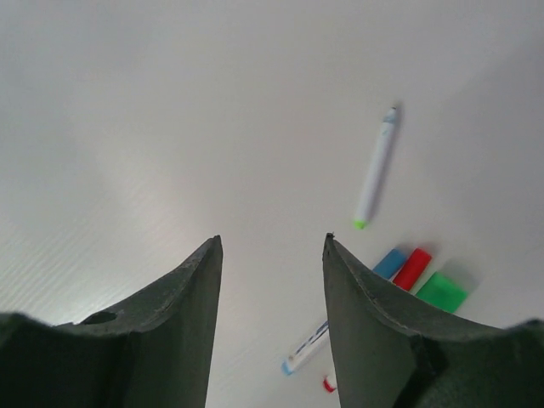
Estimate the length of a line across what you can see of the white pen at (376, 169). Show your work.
True size ≈ 8.3 cm
Edge pixels: (359, 228), (395, 107)
Size in pixels = sqrt((395 - 359)^2 + (228 - 107)^2) = 126 px
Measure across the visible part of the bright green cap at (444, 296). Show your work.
True size ≈ 2.5 cm
Edge pixels: (426, 282), (457, 307)
Size in pixels = sqrt((457 - 426)^2 + (307 - 282)^2) = 40 px
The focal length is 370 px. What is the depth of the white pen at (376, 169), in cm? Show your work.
Depth = focal length * true size / size in pixels = 370 * 8.3 / 126 = 24.4 cm
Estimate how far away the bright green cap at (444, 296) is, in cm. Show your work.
Depth = focal length * true size / size in pixels = 370 * 2.5 / 40 = 23.1 cm
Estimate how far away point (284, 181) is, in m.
0.262
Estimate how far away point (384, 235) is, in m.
0.250
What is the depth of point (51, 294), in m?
0.320
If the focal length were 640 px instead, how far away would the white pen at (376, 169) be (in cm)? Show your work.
Depth = focal length * true size / size in pixels = 640 * 8.3 / 126 = 42.2 cm
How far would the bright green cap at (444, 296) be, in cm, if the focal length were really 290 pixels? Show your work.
Depth = focal length * true size / size in pixels = 290 * 2.5 / 40 = 18.1 cm
